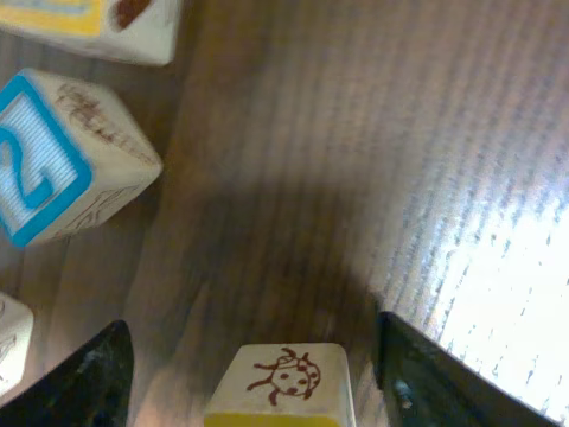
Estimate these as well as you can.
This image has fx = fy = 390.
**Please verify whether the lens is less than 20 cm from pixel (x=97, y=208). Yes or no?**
yes

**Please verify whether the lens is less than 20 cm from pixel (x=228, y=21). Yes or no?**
yes

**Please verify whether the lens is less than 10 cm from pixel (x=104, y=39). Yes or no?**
yes

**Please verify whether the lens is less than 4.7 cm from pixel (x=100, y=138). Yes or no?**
no

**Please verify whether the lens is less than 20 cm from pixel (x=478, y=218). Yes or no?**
yes

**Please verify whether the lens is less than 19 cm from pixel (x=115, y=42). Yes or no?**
yes

